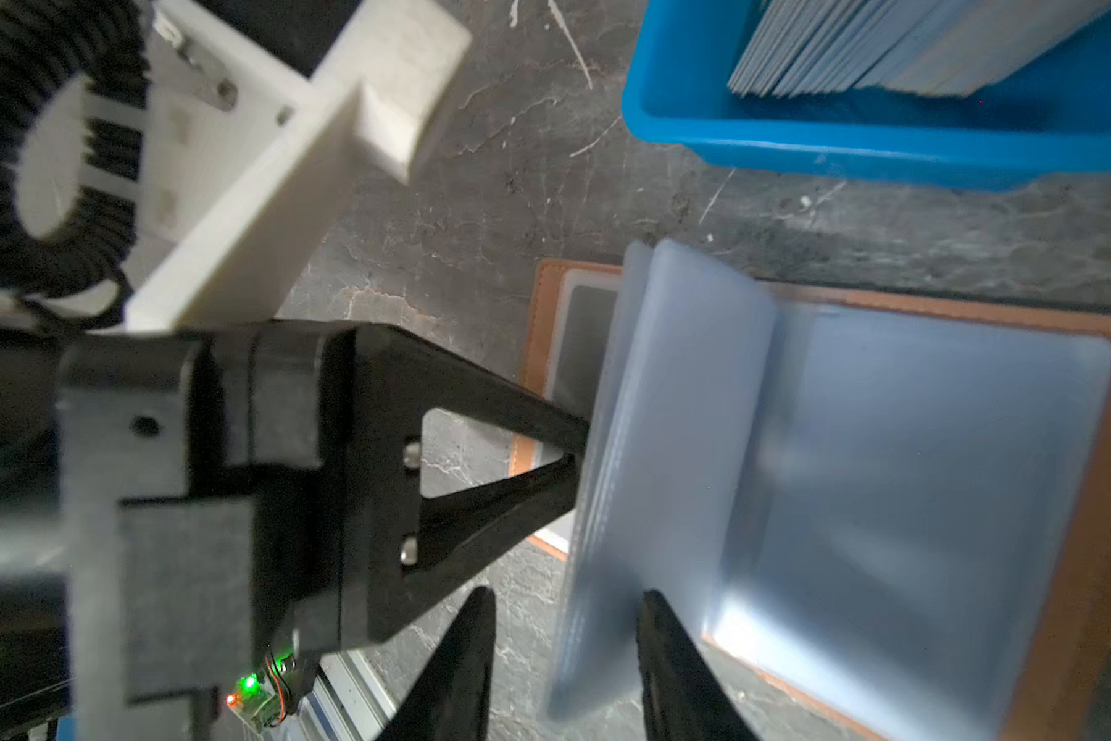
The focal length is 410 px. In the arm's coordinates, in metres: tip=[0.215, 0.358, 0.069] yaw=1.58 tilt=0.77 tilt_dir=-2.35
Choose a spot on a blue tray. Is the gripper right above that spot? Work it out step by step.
Blue tray: at (834, 147)
Going straight down, the gripper lands at: (562, 608)
Gap right in the picture ≈ 0.054 m
Gap up in the picture ≈ 0.091 m
Picture right, in the arm's axes = (cos(yaw), sin(yaw)) = (cos(1.58), sin(1.58)) = (-0.009, 1.000)
Picture up, in the arm's axes = (-sin(yaw), cos(yaw)) = (-1.000, -0.009)
Move = gap right × picture right + gap up × picture up = 0.054 × (-0.009, 1.000) + 0.091 × (-1.000, -0.009) = (-0.091, 0.053) m
Goal = tip + move = (0.215, 0.358) + (-0.091, 0.053) = (0.124, 0.411) m
Distance to move = √((-0.091)² + 0.053²) = 0.105 m
Lined up (within 0.02 m)? 0.105 ≥ 0.02, so no
